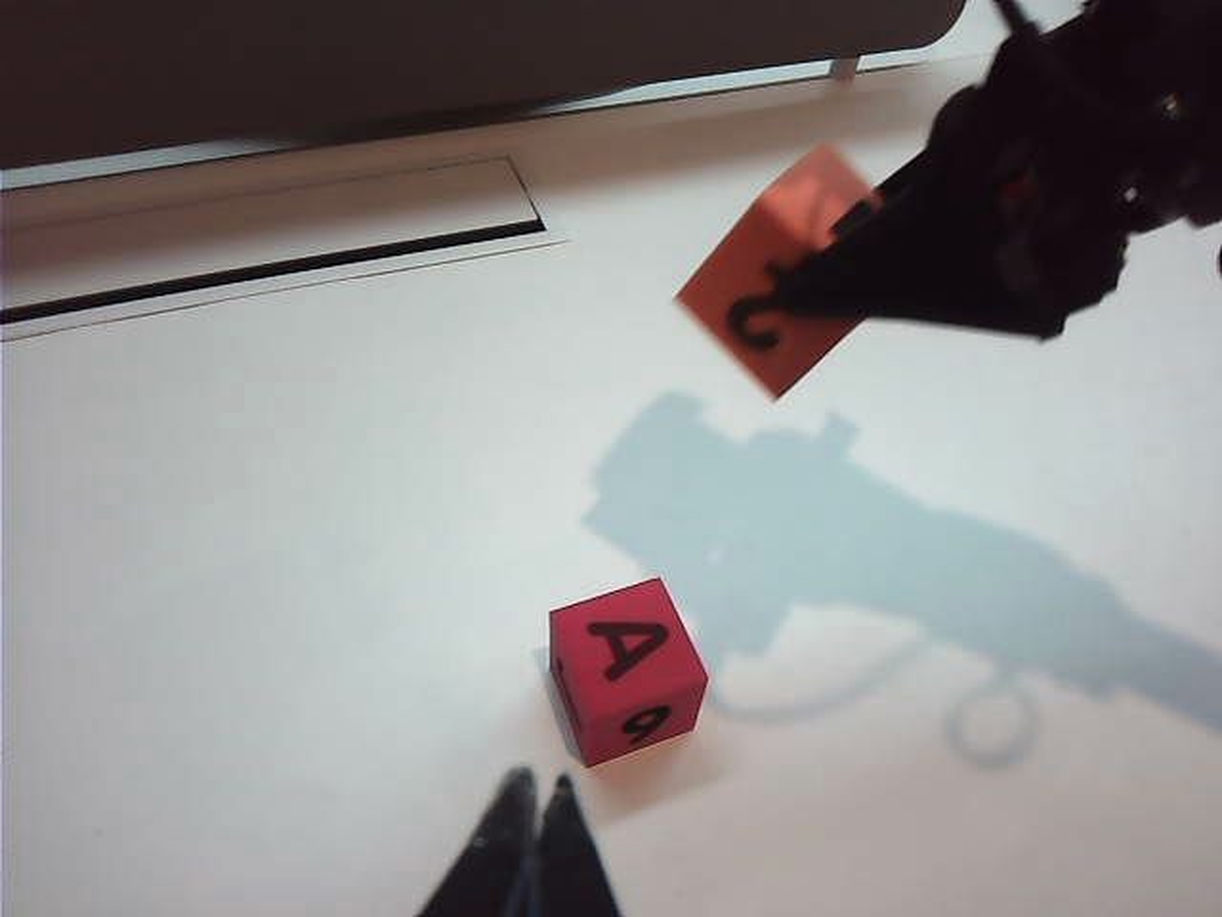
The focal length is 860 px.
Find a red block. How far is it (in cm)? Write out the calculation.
Location: (631, 677)
Edges: (601, 597), (653, 741)
Span in the image = √((653 − 601)² + (741 − 597)²) = 153 px
Real span ≈ 6.6 cm
Depth = focal length × real span ÷ span in the image = 860 × 6.6 ÷ 153 = 37.1 cm
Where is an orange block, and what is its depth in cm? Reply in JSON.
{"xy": [791, 218], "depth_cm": 25.9}
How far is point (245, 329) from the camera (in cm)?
52.9
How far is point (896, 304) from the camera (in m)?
0.247
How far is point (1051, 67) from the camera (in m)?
0.208
